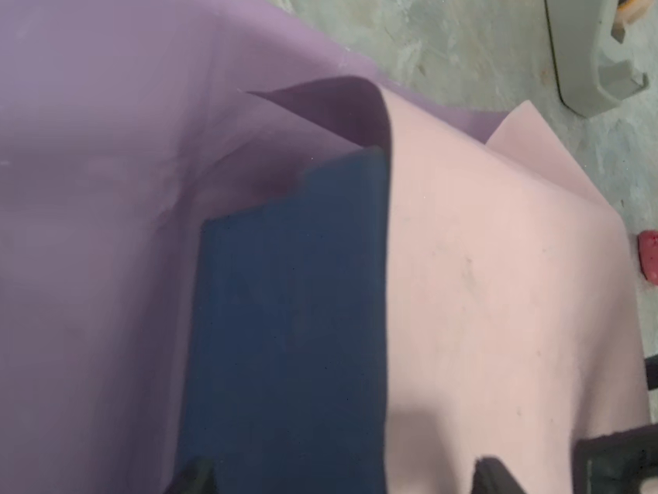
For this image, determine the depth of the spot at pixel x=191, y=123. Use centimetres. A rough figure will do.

16 centimetres

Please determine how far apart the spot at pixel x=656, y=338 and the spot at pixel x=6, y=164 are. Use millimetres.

434 millimetres

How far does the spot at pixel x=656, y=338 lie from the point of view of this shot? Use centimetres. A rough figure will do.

40 centimetres

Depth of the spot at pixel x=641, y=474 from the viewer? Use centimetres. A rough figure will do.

14 centimetres

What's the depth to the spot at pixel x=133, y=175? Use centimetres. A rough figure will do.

14 centimetres

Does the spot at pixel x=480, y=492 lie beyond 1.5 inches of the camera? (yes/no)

yes

